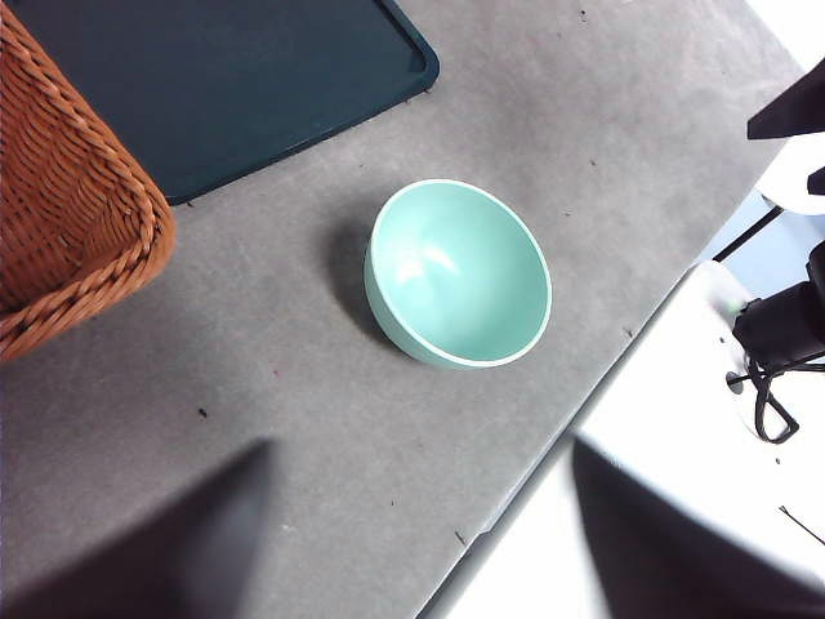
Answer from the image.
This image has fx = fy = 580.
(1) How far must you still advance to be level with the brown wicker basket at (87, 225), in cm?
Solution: Around 17.7 centimetres
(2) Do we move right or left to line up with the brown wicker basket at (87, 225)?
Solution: Left
